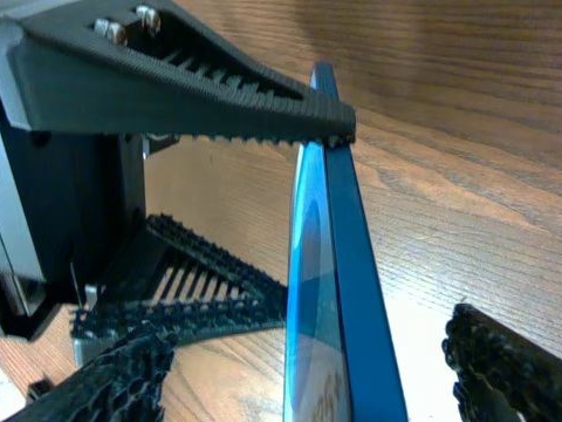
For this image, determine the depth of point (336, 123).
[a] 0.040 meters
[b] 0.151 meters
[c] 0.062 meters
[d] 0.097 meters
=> [d]
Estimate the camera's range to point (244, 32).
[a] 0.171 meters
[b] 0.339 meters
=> [b]
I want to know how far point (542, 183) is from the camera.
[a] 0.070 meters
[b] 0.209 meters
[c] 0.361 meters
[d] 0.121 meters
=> [b]
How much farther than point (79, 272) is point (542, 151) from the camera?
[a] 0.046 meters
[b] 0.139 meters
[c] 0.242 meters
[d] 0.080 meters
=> [d]
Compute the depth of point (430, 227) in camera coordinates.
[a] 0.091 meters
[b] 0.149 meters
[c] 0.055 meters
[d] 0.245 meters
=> [d]
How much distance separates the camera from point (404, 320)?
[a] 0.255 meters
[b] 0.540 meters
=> [a]
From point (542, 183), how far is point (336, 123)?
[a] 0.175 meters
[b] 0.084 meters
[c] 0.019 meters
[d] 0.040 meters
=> [a]
